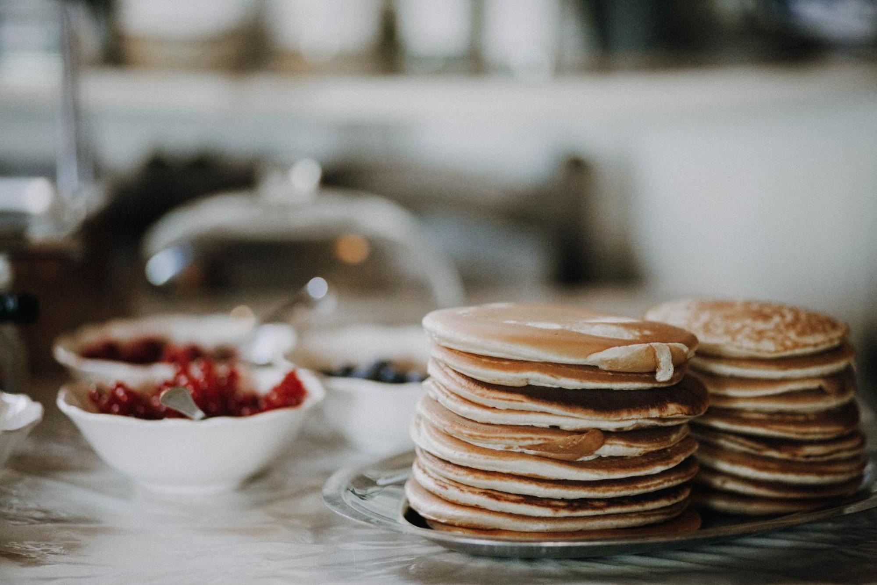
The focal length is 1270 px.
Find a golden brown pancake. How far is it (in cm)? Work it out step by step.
Location: (526, 522)
Edges: (408, 501), (681, 512)
Size in the image = sqrt((681 - 408)^2 + (512 - 501)^2) = 273 px
Physical size: about 11.9 cm
Depth = focal length * physical size / size in the image = 1270 * 11.9 / 273 = 55.4 cm
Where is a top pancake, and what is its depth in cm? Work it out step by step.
Location: (562, 337)
Edges: (422, 321), (693, 350)
Size in the image = sqrt((693 - 422)^2 + (350 - 321)^2) = 273 px
Physical size: about 11.9 cm
Depth = focal length * physical size / size in the image = 1270 * 11.9 / 273 = 55.4 cm
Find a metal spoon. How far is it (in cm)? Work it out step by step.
Location: (285, 317)
Edges: (247, 360), (328, 284)
Size in the image = sqrt((328 - 247)^2 + (360 - 284)^2) = 111 px
Physical size: about 7.1 cm
Depth = focal length * physical size / size in the image = 1270 * 7.1 / 111 = 81.2 cm
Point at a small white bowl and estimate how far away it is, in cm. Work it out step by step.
Location: (191, 440)
Edges: (91, 445), (299, 429)
Size in the image = sqrt((299 - 91)^2 + (445 - 429)^2) = 209 px
Physical size: about 10.0 cm
Depth = focal length * physical size / size in the image = 1270 * 10.0 / 209 = 60.8 cm
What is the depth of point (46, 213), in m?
0.847
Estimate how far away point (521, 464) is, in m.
0.544
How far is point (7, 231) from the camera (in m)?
0.824
